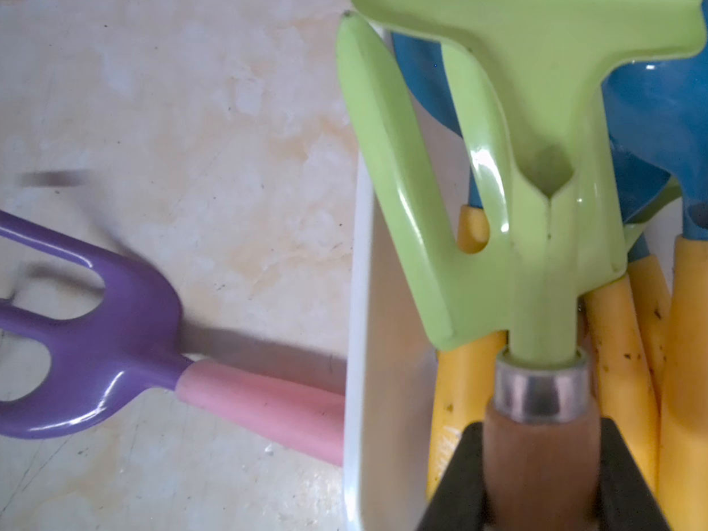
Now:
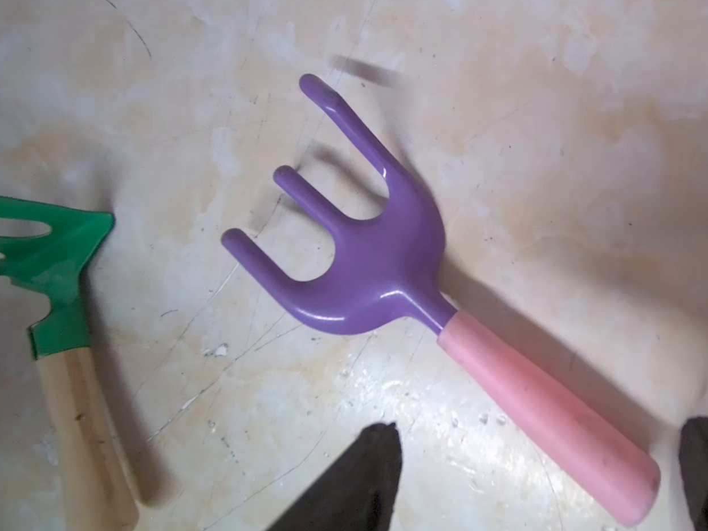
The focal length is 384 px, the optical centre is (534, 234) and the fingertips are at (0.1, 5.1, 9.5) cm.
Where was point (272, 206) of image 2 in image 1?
out of view
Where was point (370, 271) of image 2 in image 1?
[93, 362]
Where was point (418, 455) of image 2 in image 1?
[219, 514]
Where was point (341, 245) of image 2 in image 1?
[55, 350]
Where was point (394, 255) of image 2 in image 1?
[116, 338]
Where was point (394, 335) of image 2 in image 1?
[161, 412]
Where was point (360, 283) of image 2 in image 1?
[88, 378]
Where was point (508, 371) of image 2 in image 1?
[247, 396]
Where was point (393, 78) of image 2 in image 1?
[85, 176]
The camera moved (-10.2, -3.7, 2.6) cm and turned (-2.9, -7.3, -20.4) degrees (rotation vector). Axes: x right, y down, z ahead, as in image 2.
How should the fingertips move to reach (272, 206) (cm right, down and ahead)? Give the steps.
Same point in image 1: out of view, so can't triangulate
Depth by eye ~ 18.9 cm
Right of the camera = (x - centre x) * depth / focal length = (272 - 534) * 18.9 / 384 = -12.9 cm
Down from the camera = (y - centre y) * depth / focal length = (206 - 234) * 18.9 / 384 = -1.4 cm
From the fingertips = (right, down, depth) - fingertips = (-12.9, -1.4, 18.9) - (0.1, 5.1, 9.5) = (-13.0, -6.5, 9.4) cm
Would closing now pinch that exact spot? no
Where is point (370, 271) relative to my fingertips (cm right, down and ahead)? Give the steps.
Same point in image 1: (93, 362)
Lens distortion: small
Without the rotation = (93, 362) rotated by (2.9, 7.3, 20.4) degrees = (183, 195)
Parallax in x = 183 - 370 = -187 px
Pixels from centre = 183 - 534 = -351 px
Depth = (focal length * move right - pixels from centre * move ahead) / parallax = (384 * (-10.2) - (-351) * 2.6) / (-187) = (-3916.8 - (-912.6)) / (-187) = -3004.2 / (-187) = 16.1 cm
Right of the camera = (x - centre x) * depth / focal length = (370 - 534) * 16.1 / 384 = -6.9 cm
Down from the camera = (y - centre y) * depth / focal length = (271 - 234) * 16.1 / 384 = 1.6 cm
From the fingertips = (right, down, depth) - fingertips = (-6.9, 1.6, 16.1) - (0.1, 5.1, 9.5) = (-7.0, -3.5, 6.6) cm
Would closing now pinch that exact spot? no
